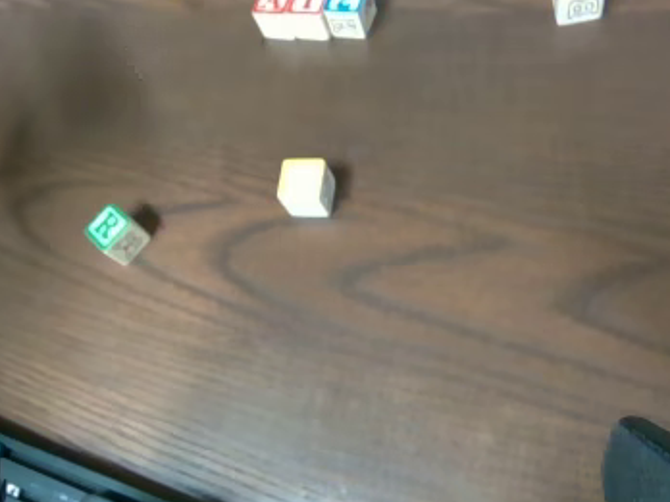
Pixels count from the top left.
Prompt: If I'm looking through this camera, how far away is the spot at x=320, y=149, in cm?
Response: 46.2 cm.

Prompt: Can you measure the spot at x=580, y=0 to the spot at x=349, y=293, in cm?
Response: 25.0 cm.

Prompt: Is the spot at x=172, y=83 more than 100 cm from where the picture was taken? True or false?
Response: False.

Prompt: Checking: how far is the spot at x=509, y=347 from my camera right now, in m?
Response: 0.375 m.

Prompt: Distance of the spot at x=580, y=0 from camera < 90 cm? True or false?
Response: True.

